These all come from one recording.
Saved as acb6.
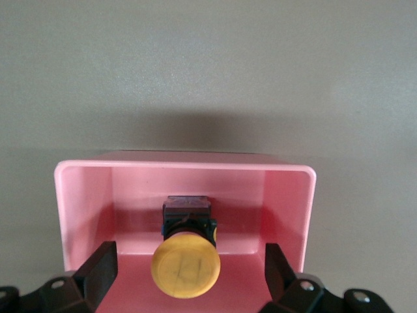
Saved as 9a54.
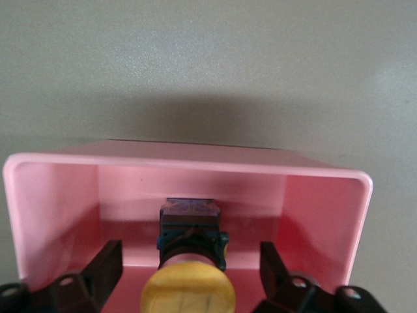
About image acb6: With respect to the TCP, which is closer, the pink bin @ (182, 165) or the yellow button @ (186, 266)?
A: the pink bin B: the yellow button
B
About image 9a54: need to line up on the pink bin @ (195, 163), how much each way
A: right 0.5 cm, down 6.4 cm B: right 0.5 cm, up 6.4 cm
B
